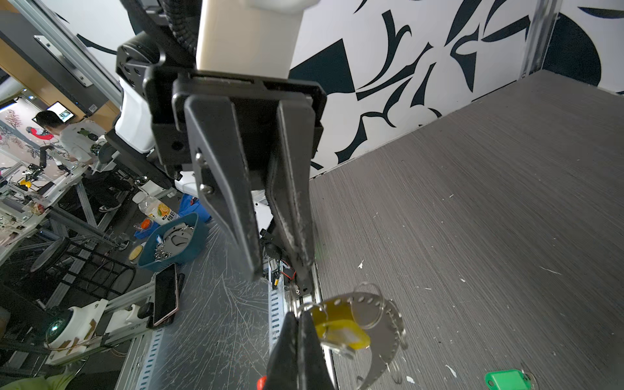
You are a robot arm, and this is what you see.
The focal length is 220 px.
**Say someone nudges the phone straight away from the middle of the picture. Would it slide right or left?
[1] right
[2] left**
[2]

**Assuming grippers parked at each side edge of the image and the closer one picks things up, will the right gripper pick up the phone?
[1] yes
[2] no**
[2]

